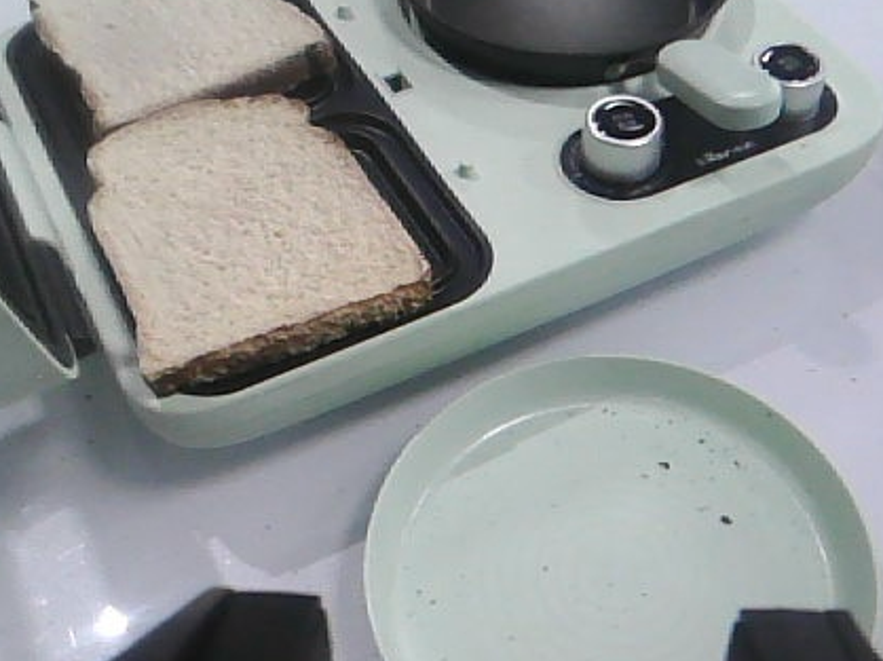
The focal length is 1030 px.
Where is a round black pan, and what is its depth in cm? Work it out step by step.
Location: (518, 26)
Endpoints: (419, 29), (704, 29)
Size in the image = 704 - 419 = 285 px
Physical size ≈ 13.0 cm
Distance from the camera = focal length * physical size / size in the image = 1030 * 13.0 / 285 = 47.0 cm
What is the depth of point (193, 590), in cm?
38.9
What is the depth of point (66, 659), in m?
0.372
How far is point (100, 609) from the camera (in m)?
0.384
